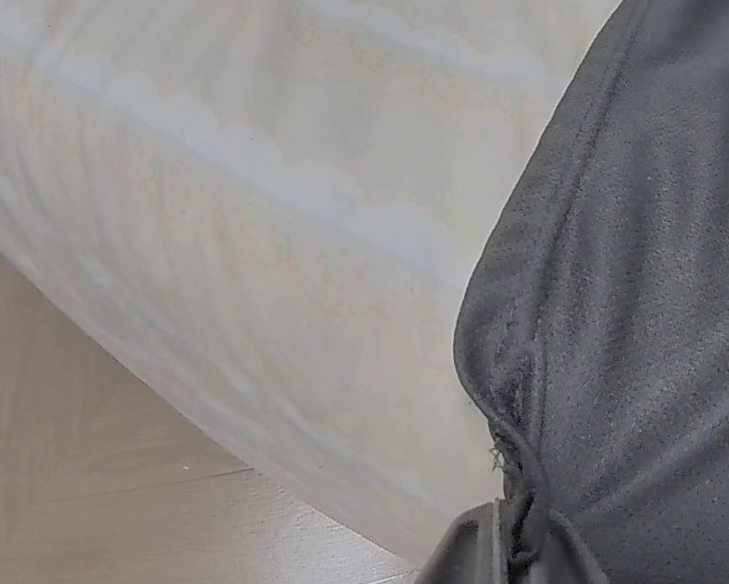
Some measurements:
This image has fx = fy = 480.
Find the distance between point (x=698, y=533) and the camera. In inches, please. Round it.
approximately 4 inches

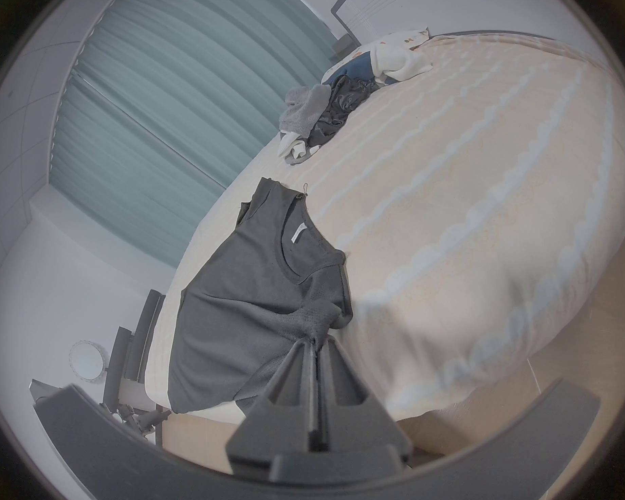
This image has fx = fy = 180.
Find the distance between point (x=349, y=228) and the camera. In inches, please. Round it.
approximately 8 inches

